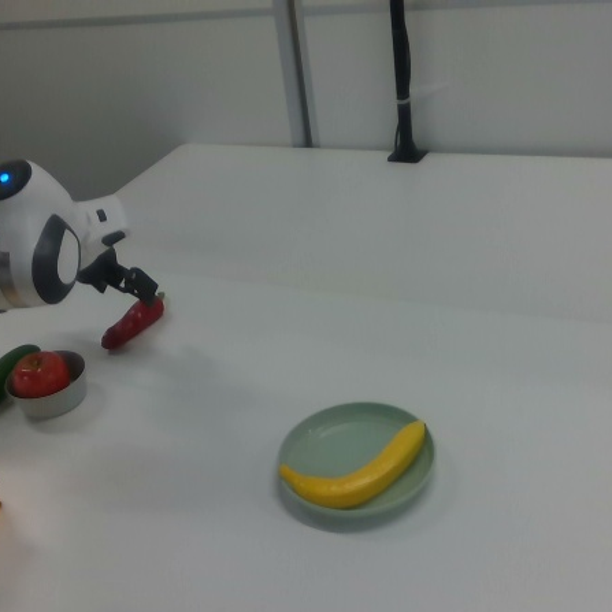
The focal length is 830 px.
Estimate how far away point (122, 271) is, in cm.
123.8
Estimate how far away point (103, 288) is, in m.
1.351
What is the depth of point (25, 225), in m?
1.023
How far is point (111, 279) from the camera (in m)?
1.252
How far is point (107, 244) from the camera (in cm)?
116.3
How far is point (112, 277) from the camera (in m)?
1.236
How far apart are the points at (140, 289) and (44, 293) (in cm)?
22.4
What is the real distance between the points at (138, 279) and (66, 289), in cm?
18.8
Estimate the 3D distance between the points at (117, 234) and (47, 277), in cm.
15.6
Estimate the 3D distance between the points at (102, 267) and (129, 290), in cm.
7.8
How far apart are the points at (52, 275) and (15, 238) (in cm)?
6.3
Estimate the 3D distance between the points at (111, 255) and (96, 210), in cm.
7.9
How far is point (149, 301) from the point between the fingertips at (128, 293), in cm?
5.4
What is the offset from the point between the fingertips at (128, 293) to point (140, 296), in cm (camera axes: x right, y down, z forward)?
3.1, 0.7, -6.4
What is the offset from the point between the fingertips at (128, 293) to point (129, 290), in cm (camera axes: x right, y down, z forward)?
1.6, -0.1, -7.4
